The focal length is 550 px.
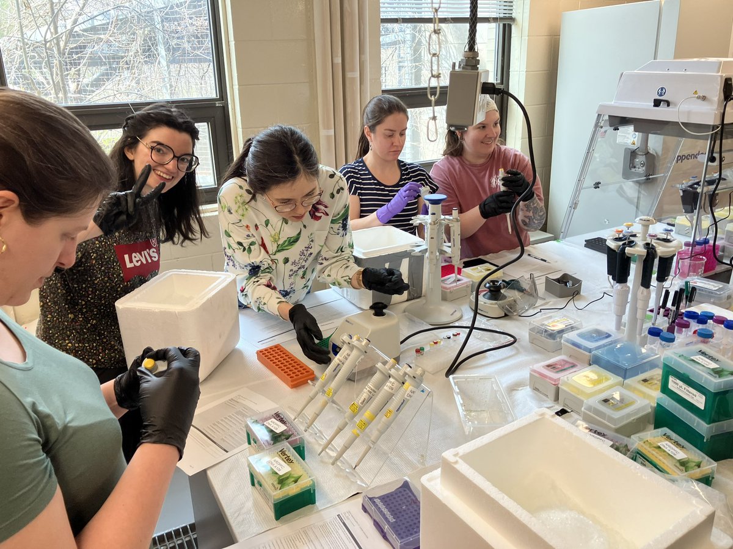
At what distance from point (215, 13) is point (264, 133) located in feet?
4.28

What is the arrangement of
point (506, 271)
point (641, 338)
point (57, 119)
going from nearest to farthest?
point (57, 119) < point (641, 338) < point (506, 271)

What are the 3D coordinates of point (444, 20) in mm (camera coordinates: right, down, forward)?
(429, -1401, 3041)

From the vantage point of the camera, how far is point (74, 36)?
2260mm

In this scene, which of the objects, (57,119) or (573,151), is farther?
(573,151)

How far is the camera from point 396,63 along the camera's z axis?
9.95 feet

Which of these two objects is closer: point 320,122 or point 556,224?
point 320,122

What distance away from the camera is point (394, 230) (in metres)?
1.75

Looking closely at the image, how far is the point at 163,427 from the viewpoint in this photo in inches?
30.4

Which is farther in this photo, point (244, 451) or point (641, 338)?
point (641, 338)

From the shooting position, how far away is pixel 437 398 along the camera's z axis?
3.91ft

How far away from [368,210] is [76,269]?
1.19 meters

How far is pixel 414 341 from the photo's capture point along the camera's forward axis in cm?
143

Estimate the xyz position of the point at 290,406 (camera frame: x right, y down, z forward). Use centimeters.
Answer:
(-16, 28, 118)

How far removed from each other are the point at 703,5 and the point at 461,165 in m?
1.49

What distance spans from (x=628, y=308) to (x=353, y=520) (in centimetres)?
85

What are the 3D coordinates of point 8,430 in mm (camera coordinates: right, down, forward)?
(-366, 160, 564)

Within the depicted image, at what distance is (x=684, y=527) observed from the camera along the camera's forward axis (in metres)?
0.61

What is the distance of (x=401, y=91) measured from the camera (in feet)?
10.1

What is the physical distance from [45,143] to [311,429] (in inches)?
28.2

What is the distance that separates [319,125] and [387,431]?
196 centimetres

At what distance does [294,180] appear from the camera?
1462 mm

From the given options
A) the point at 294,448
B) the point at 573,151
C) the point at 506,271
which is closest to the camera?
the point at 294,448
